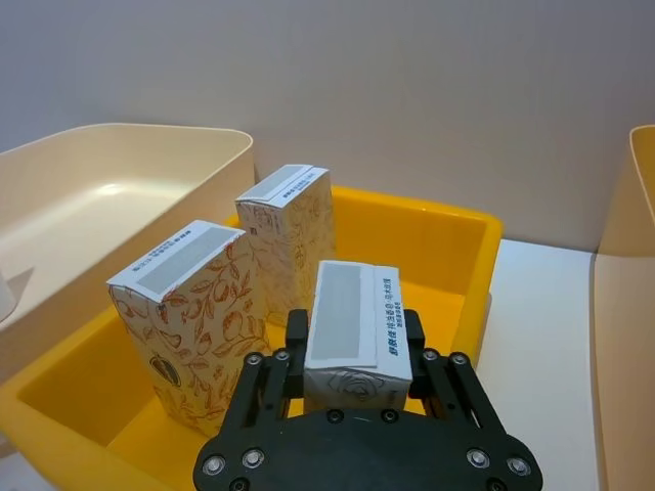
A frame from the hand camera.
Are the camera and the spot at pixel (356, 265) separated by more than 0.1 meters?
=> Yes.
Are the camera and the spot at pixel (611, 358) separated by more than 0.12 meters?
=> Yes.
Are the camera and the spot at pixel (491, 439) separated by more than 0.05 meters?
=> Yes.
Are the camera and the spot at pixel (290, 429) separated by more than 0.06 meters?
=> Yes.
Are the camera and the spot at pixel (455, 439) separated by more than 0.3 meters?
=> No.
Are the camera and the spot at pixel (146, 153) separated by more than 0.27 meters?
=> Yes.
